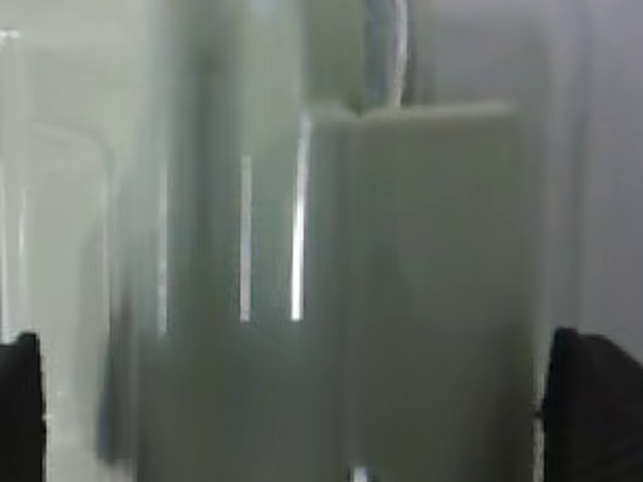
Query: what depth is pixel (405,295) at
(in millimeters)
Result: 92 millimeters
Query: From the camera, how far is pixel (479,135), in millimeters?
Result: 93 millimeters
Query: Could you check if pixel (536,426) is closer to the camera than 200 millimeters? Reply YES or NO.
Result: YES
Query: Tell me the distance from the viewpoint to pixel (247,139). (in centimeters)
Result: 9.3 centimeters
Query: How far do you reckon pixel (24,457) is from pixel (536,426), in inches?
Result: 2.2 inches
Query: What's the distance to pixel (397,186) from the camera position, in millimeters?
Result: 90 millimeters
